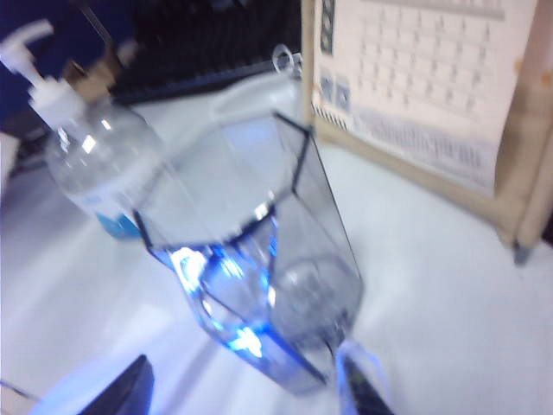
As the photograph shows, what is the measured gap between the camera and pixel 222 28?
49.0 centimetres

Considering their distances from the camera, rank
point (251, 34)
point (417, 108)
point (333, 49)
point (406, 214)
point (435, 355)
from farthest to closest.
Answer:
point (251, 34), point (333, 49), point (406, 214), point (417, 108), point (435, 355)

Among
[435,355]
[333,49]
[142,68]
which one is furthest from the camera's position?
[142,68]

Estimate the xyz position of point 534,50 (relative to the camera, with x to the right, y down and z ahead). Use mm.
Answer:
(97, -60, 151)

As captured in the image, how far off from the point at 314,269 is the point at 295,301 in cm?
1.5

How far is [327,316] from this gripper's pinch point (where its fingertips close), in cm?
9.1

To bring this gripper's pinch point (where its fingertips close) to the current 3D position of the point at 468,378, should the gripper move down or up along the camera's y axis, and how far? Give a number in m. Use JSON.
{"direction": "down", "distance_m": 0.035}

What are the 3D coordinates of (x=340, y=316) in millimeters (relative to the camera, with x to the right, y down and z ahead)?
(29, 53, 190)

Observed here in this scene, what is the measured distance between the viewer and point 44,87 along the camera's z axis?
10.43 inches

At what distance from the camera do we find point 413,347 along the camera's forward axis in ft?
0.60

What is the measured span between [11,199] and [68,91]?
32.3 cm

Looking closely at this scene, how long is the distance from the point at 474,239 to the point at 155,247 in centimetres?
16.0

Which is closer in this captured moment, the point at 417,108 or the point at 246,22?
the point at 417,108

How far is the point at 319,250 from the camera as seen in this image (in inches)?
6.42

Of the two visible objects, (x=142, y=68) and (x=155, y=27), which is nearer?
(x=142, y=68)

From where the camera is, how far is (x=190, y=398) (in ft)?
0.69

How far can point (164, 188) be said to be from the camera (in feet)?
0.58

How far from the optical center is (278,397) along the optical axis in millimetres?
191

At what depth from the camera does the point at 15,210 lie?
48.3 centimetres

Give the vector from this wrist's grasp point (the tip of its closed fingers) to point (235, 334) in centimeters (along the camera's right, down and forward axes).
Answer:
(-0.5, 0.0, 2.0)

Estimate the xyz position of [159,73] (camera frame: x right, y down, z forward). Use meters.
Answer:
(-0.158, -0.171, 0.510)

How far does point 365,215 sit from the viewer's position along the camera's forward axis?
0.816 feet

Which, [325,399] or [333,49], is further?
[333,49]

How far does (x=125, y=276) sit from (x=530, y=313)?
0.869 feet

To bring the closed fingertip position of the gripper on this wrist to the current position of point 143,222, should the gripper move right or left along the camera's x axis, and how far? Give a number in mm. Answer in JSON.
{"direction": "left", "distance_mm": 47}

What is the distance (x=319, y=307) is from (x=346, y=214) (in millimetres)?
94

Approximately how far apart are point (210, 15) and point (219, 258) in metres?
0.50
